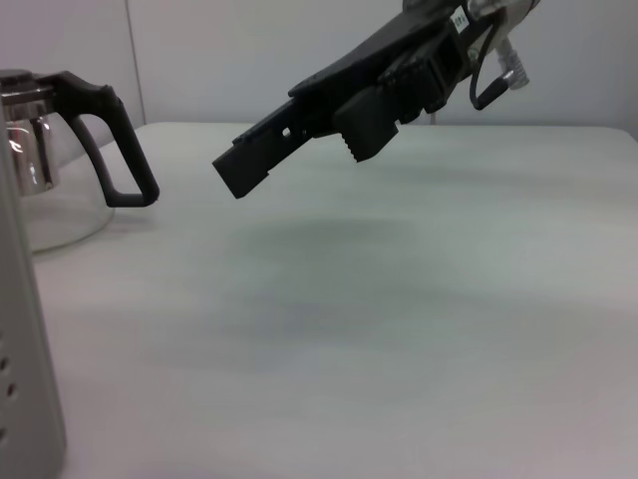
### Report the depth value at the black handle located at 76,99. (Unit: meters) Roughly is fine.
0.43 meters

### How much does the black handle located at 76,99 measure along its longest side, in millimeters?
109 millimeters

